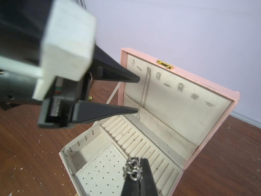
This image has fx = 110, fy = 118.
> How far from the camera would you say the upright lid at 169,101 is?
22.0 cm
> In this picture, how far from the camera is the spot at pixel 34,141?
37.6 cm
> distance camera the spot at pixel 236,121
39.8 cm
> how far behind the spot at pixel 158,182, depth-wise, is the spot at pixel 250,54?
8.3 cm
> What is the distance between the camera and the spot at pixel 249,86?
35.1 cm
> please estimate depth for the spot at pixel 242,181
27.8 cm
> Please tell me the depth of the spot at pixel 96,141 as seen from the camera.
31.0 cm
